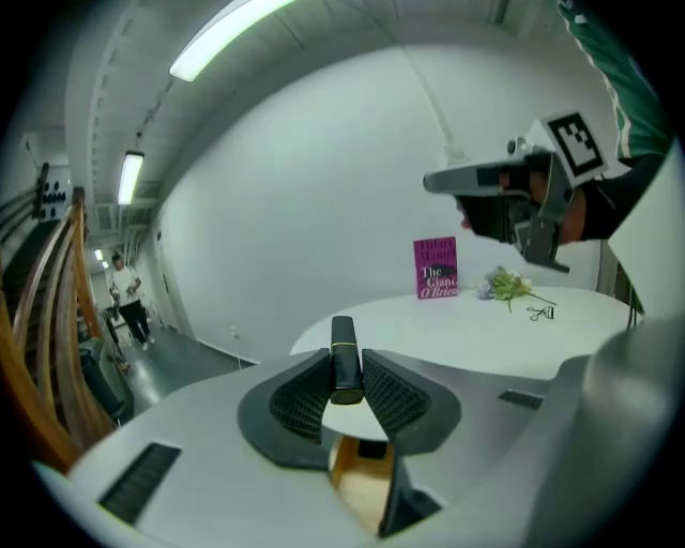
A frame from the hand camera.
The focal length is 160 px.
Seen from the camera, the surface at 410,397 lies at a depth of 0.06 m.
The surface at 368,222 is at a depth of 0.70 m.
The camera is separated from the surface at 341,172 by 0.69 m.
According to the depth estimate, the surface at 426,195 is 0.60 m from the camera.
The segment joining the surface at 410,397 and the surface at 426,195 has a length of 0.73 m.
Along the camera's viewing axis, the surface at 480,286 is 0.48 m out.
